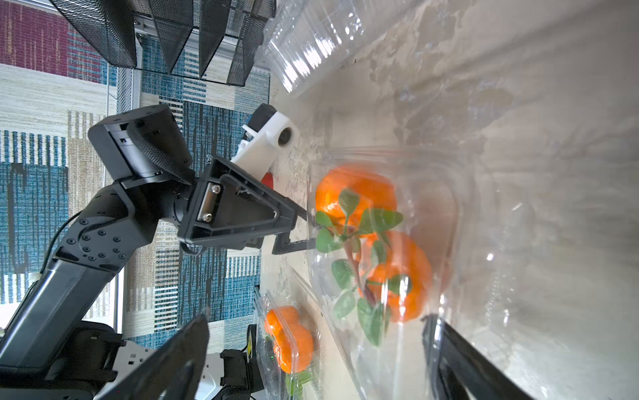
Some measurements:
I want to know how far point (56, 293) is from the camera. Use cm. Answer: 25.6 cm from the camera.
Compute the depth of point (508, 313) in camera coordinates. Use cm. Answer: Estimated at 13.7 cm.
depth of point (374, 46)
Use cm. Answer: About 25.6 cm from the camera.
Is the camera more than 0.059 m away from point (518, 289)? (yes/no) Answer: yes
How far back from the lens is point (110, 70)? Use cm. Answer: About 59.4 cm.
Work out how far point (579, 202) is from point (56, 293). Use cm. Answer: Around 46.5 cm, point to point.
